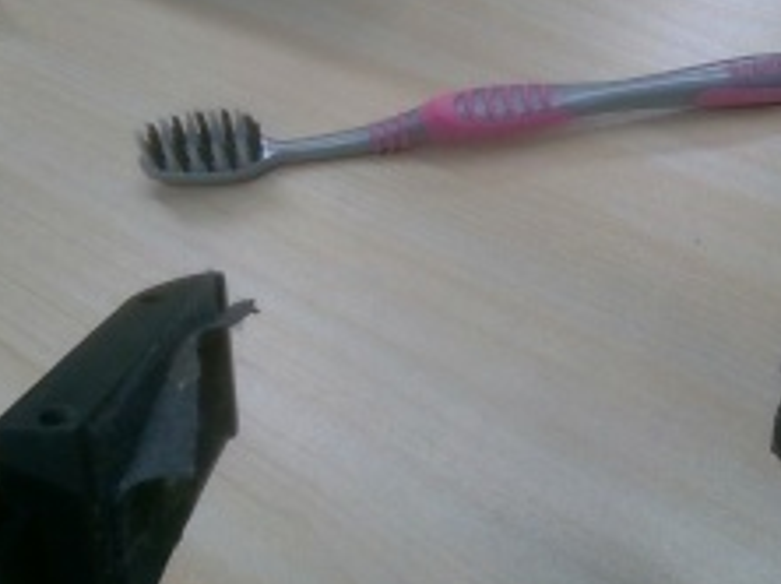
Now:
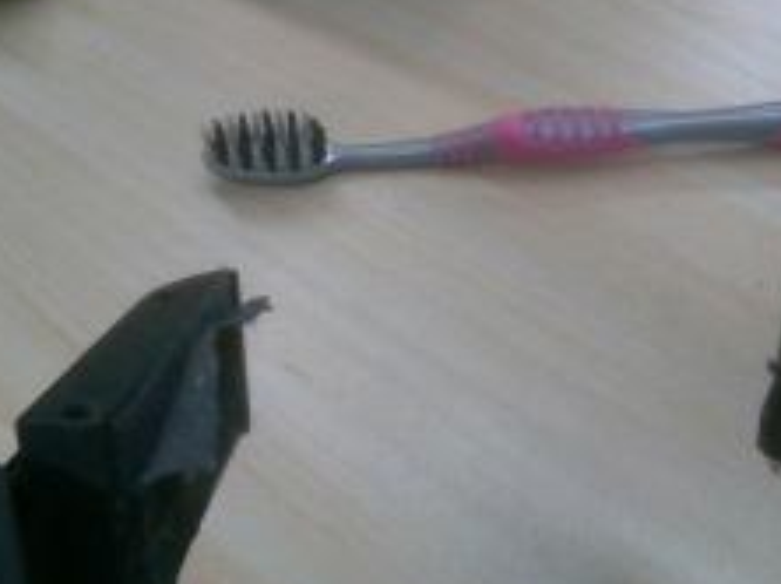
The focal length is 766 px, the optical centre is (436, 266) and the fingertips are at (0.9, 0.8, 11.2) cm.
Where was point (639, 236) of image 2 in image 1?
[577, 205]
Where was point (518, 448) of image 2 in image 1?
[473, 416]
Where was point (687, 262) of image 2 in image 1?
[625, 225]
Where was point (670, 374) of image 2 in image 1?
[616, 334]
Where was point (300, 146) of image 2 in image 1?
[236, 143]
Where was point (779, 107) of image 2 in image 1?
[702, 70]
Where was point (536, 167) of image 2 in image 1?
[472, 146]
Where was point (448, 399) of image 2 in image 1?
[400, 377]
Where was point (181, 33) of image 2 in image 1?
[110, 44]
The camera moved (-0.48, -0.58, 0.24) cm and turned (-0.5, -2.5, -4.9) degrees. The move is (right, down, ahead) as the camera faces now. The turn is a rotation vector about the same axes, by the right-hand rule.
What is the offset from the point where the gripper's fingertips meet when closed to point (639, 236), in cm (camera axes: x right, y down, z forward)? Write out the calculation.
Match in image 1: (577, 205)
Lens distortion: small
Without the rotation = (577, 205) rotated by (0.5, 2.5, 4.9) degrees = (617, 212)
Parallax in y = 212 − 236 = -24 px
Pixels from centre = 212 − 266 = -54 px
Depth = (focal length × move down − pixels from centre × move ahead) / parallax = (766 × (-0.58) − (-54) × 0.24) / (-24) = (-444.28 − (-12.96)) / (-24) = -431.32 / (-24) = 18.0 cm
Right of the camera = (x − centre x) × depth / focal length = (639 − 436) × 18.0 / 766 = 4.8 cm
Down from the camera = (y − centre y) × depth / focal length = (236 − 266) × 18.0 / 766 = -0.7 cm
From the fingertips = (right, down, depth) − fingertips = (4.8, -0.7, 18.0) − (0.9, 0.8, 11.2) = (3.9, -1.5, 6.8) cm
Between the fingers? no
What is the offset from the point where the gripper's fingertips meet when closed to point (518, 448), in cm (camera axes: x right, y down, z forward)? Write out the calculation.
Match in image 1: (473, 416)
Lens distortion: small
Without the rotation = (473, 416) rotated by (0.5, 2.5, 4.9) degrees = (494, 414)
Parallax in y = 414 − 448 = -34 px
Pixels from centre = 414 − 266 = 148 px
Depth = (focal length × move down − pixels from centre × move ahead) / parallax = (766 × (-0.58) − 148 × 0.24) / (-34) = (-444.28 − 35.52) / (-34) = -479.8 / (-34) = 14.1 cm
Right of the camera = (x − centre x) × depth / focal length = (518 − 436) × 14.1 / 766 = 1.5 cm
Down from the camera = (y − centre y) × depth / focal length = (448 − 266) × 14.1 / 766 = 3.4 cm
From the fingertips = (right, down, depth) − fingertips = (1.5, 3.4, 14.1) − (0.9, 0.8, 11.2) = (0.6, 2.6, 2.9) cm
Between the fingers? no
